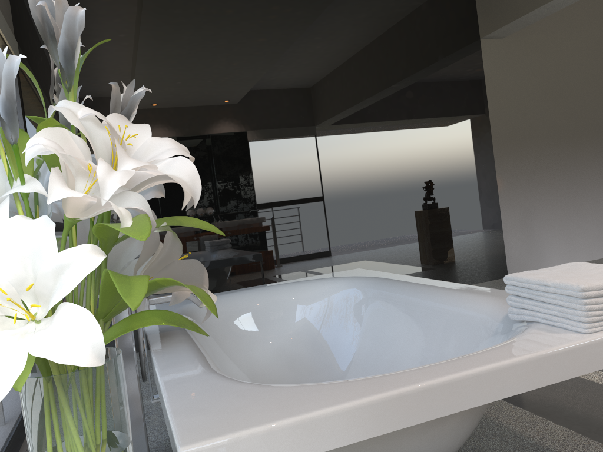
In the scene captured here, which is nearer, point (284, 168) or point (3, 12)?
point (3, 12)

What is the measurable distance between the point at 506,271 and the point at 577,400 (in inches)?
121

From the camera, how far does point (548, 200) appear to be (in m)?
5.24

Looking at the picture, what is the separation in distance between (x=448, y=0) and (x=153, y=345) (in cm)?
438

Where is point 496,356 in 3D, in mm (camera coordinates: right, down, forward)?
(469, 328, 1259)

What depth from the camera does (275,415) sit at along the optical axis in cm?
107

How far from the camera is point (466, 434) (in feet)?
4.96

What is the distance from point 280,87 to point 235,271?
1554 millimetres

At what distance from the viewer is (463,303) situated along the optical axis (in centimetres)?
200

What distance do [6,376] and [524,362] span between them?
110 centimetres

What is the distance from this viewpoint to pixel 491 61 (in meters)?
5.05

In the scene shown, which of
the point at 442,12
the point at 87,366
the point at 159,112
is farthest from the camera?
the point at 442,12

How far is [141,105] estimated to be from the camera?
3956 millimetres

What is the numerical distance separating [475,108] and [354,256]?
1.88m

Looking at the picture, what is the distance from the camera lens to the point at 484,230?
4.98 meters

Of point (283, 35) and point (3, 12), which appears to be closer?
point (3, 12)

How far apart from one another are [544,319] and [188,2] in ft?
11.9

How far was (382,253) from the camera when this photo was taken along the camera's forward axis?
15.1 feet

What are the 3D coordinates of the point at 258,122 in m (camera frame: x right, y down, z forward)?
(-0.35, -0.80, 4.26)

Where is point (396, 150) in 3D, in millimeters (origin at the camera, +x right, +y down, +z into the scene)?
(852, -626, 4679)

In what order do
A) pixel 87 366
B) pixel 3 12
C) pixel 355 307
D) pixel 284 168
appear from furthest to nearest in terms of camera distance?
1. pixel 284 168
2. pixel 3 12
3. pixel 355 307
4. pixel 87 366

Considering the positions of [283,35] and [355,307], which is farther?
[283,35]

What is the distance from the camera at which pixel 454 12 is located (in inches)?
194
